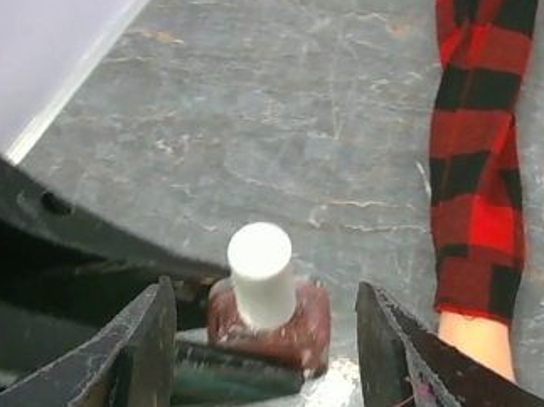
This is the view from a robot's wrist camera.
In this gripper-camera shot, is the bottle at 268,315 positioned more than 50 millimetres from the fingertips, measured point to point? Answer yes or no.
no

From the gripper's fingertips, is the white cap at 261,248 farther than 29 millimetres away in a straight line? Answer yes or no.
no

